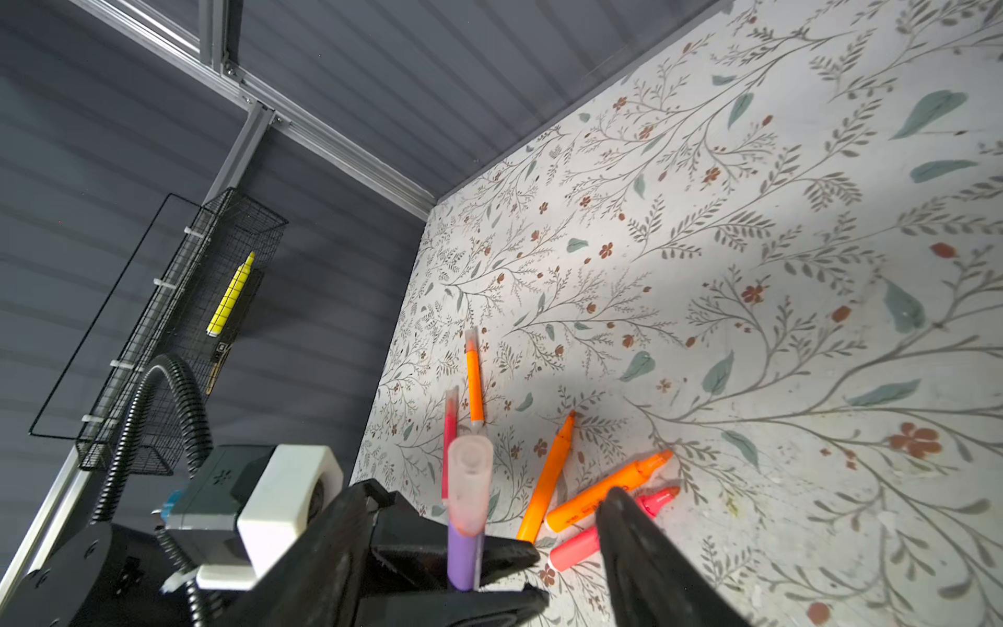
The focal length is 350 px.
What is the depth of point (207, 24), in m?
0.553
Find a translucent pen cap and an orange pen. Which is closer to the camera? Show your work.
Translucent pen cap: at (471, 449), depth: about 11.9 cm
Orange pen: at (635, 473), depth: about 25.8 cm
Comparison: 11.9 < 25.8
Closer: translucent pen cap
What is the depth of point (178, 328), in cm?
57.2
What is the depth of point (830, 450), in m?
0.193
